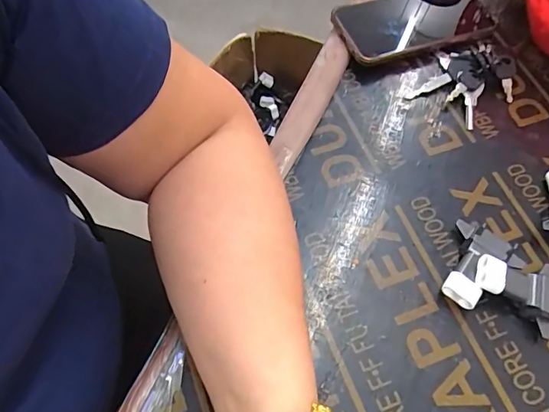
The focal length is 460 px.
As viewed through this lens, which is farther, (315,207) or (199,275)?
(315,207)

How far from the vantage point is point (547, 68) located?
18.35 inches

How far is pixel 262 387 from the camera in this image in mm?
248

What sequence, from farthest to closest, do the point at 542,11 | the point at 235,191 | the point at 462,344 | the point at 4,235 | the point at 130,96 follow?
the point at 542,11, the point at 462,344, the point at 235,191, the point at 130,96, the point at 4,235

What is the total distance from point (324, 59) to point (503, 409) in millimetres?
333

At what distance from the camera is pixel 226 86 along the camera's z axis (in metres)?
0.352

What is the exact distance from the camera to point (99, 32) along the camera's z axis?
25.4 cm

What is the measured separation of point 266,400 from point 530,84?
399 mm

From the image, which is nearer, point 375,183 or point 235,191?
point 235,191

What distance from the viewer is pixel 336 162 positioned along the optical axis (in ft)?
1.327

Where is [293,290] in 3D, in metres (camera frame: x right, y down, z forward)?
(0.012, 0.054, 0.291)

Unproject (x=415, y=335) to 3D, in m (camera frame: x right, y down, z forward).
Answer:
(0.105, 0.096, 0.341)

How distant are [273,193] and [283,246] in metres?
0.041

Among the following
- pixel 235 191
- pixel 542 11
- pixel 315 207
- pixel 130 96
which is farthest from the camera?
pixel 542 11

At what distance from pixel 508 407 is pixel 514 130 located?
0.248 m

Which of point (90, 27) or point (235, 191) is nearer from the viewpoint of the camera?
point (90, 27)

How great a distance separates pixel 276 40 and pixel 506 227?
19.99 inches

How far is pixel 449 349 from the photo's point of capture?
1.109 feet

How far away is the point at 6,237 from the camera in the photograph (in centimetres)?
23.4

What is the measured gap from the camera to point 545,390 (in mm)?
328

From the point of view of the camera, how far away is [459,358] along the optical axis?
1.102ft

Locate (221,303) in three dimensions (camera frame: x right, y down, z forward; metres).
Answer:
(-0.032, 0.059, 0.279)
